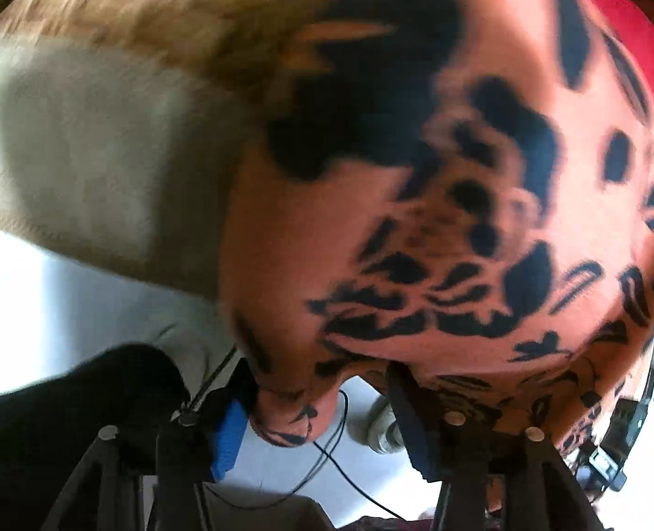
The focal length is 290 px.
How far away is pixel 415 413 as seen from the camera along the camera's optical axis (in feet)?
0.242

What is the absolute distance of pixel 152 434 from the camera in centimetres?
5.9

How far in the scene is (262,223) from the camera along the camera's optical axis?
62 millimetres

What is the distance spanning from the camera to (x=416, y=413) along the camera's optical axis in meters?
0.073

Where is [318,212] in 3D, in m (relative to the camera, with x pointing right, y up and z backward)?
(-0.002, 0.011, -0.058)

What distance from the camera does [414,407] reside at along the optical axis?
0.248 feet

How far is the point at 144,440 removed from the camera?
2.22 inches

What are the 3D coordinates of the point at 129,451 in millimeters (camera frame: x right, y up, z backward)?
(-55, -50, -52)

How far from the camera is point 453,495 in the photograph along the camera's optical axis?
0.044 m

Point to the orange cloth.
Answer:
[438,232]

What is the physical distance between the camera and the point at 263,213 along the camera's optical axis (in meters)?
0.062
